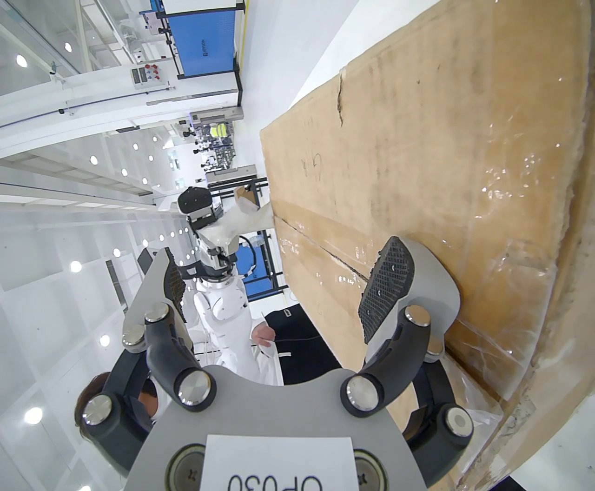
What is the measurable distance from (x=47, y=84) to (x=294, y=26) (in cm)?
379.7

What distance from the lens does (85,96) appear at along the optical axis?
3.200 metres

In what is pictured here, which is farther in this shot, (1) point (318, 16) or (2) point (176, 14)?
(2) point (176, 14)

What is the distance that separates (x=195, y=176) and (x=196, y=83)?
2445 mm

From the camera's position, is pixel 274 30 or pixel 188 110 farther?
pixel 188 110

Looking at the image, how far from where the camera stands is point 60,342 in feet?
11.335

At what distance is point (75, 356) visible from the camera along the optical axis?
364.2 centimetres

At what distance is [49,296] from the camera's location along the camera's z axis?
347.4 cm

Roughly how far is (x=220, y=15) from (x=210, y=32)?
0.307 metres

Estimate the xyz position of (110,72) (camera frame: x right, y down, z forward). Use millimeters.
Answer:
(-2674, -2523, 3266)

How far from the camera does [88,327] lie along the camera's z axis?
13.224 ft

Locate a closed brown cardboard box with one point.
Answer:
[418,139]

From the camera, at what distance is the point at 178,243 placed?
6632 mm

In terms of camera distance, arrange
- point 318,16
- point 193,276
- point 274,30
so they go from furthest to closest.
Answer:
point 274,30, point 318,16, point 193,276

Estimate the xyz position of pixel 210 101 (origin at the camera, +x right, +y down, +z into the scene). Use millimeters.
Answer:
(-1349, -2459, 4037)

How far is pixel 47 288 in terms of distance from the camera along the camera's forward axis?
3458 mm

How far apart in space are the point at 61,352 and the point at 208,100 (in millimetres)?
4940

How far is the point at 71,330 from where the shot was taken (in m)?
3.694
